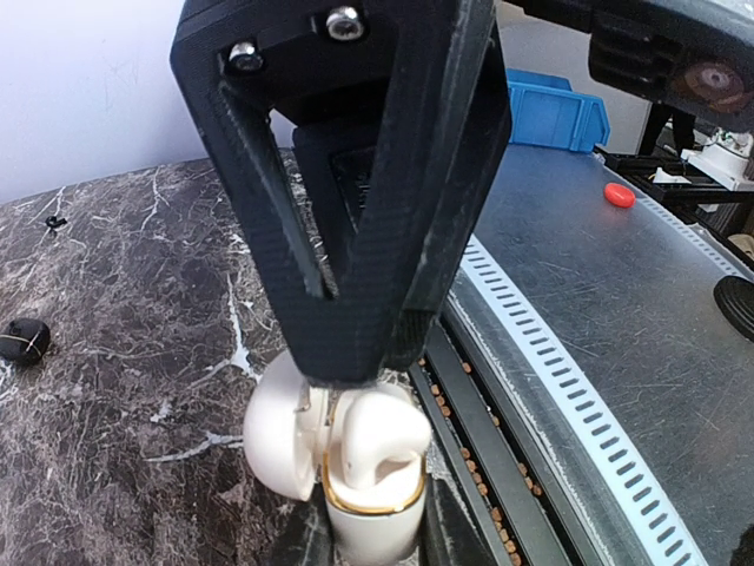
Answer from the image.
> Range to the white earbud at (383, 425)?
around 0.075 meters
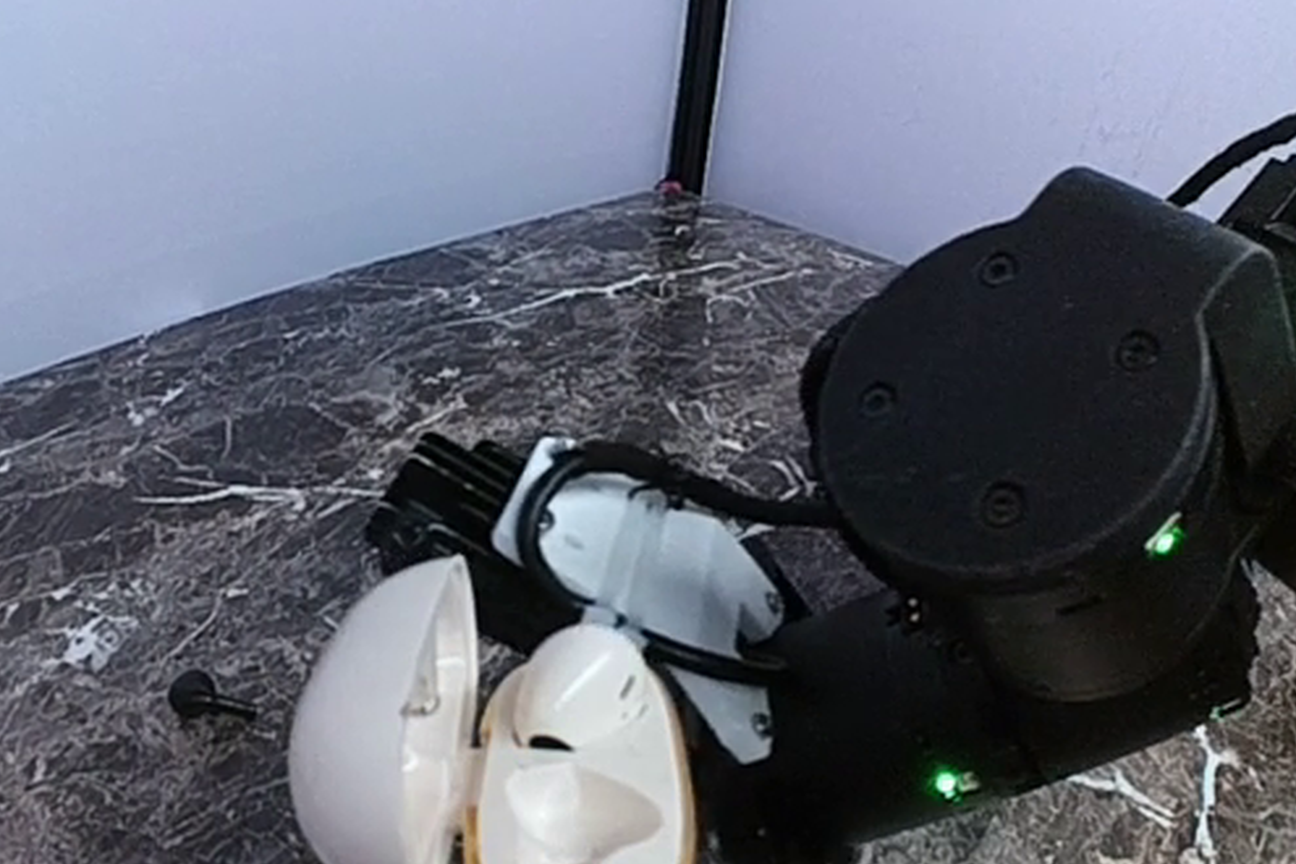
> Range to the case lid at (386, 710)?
around 0.077 meters
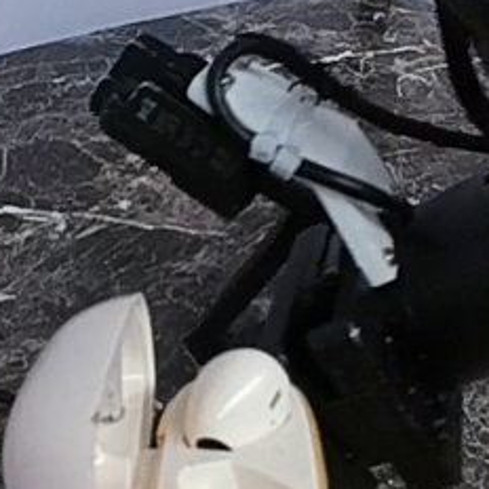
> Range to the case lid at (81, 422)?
around 0.076 meters
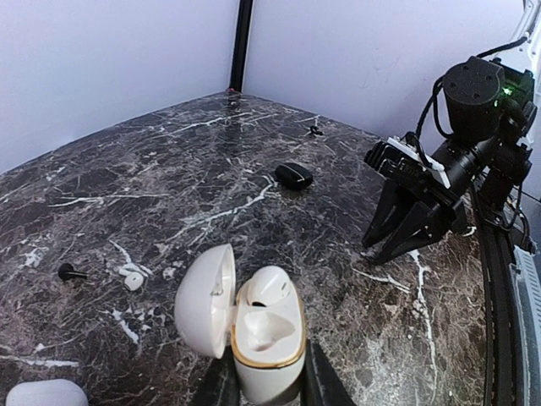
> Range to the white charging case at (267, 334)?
around 0.084 meters
